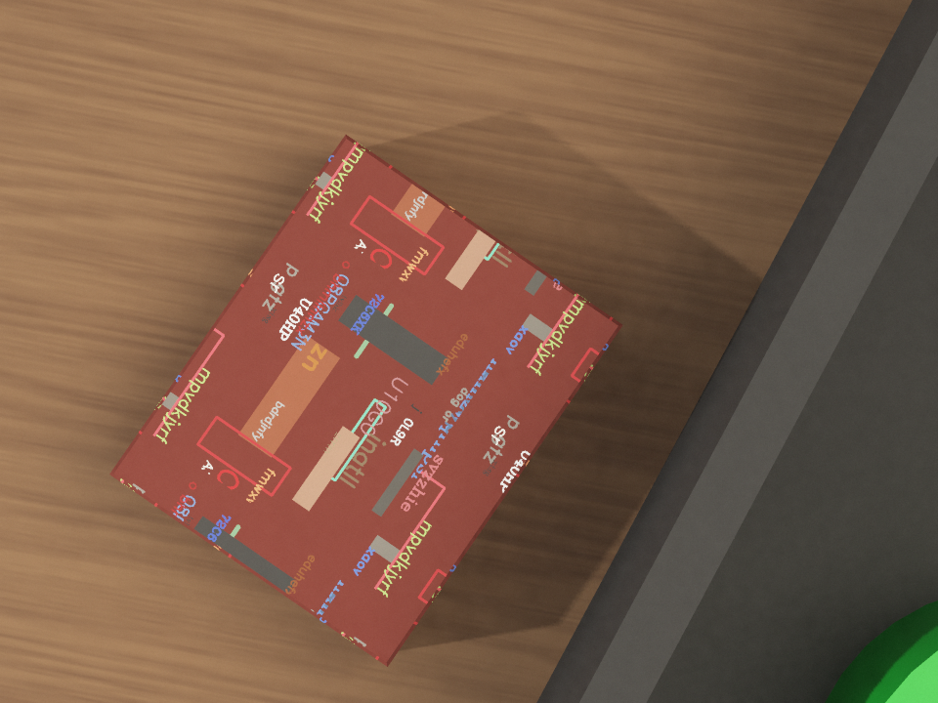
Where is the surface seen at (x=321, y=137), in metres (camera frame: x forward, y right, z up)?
(0.476, -0.034, 0.050)

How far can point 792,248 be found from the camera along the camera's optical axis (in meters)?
0.45

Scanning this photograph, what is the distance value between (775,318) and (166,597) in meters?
0.16

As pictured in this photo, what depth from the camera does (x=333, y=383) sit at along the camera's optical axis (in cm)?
44.6

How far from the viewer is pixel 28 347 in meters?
0.47

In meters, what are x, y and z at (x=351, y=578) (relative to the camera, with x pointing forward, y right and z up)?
(0.445, -0.026, -0.049)

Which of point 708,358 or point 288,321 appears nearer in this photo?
point 288,321

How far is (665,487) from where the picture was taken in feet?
1.46

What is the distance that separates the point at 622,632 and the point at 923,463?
0.11 meters

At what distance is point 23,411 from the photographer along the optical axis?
0.47 m

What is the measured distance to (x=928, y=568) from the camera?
1.543 ft

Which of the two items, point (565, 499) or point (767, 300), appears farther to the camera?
point (565, 499)

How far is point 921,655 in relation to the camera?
0.43 meters

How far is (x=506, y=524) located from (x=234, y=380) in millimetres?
74

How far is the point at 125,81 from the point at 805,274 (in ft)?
0.56

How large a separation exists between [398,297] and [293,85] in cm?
6.4

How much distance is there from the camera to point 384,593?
445mm

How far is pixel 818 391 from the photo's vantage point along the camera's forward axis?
1.547 ft

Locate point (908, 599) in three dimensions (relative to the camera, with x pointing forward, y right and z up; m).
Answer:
(0.470, 0.101, -0.057)

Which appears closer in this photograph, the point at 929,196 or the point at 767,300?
the point at 767,300

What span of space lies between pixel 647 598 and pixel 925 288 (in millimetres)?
120
